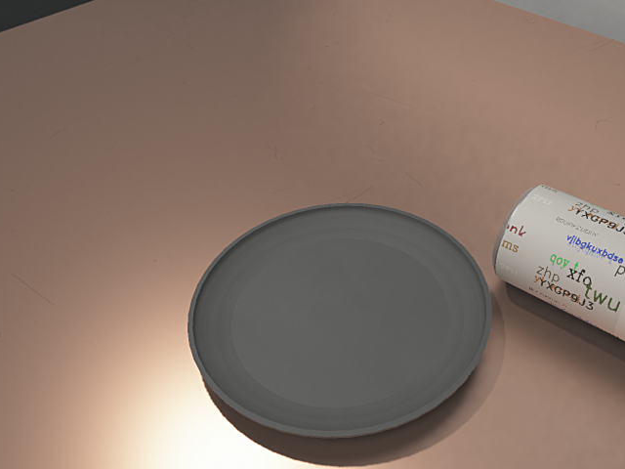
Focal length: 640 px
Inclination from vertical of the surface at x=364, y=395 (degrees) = 90°
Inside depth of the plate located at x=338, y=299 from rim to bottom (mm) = 13 millimetres
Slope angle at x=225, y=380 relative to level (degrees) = 27°
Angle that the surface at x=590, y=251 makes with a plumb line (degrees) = 54°
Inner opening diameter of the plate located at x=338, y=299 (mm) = 183 millimetres
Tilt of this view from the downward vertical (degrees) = 48°
